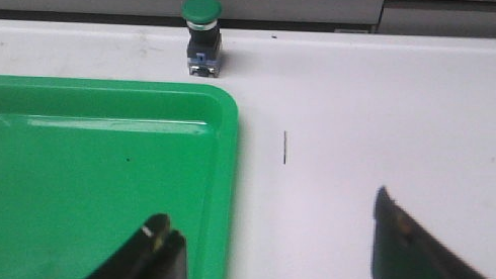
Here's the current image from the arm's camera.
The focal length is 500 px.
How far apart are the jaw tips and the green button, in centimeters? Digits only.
37.6
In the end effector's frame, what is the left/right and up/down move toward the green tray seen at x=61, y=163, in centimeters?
18.2 left, 12.3 down
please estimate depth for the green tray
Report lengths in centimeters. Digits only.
43.1
